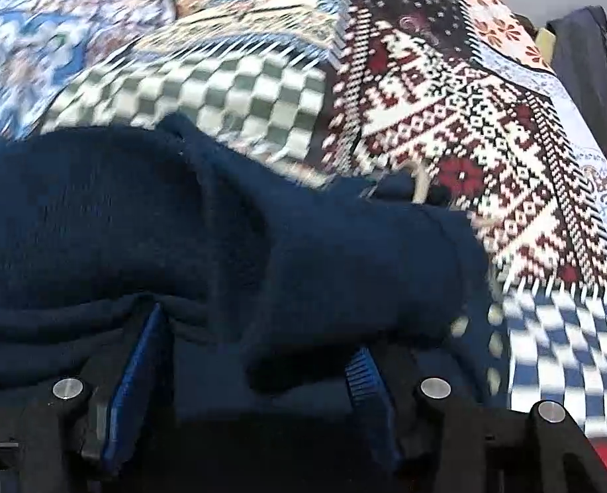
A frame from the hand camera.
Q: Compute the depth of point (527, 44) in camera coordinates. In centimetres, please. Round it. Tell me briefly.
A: Relative to the camera, point (527, 44) sits at a depth of 37 cm.
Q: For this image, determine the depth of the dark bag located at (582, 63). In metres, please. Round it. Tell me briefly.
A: Along the camera's viewing axis, the dark bag located at (582, 63) is 0.90 m out.
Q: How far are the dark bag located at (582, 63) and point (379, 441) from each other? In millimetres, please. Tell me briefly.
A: Measured in 3D, the distance from the dark bag located at (582, 63) to point (379, 441) is 1292 mm.
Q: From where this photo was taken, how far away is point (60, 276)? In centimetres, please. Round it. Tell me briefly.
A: Seen from the camera, point (60, 276) lies at a depth of 10 cm.
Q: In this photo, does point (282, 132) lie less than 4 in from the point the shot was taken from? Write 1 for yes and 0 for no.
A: 0
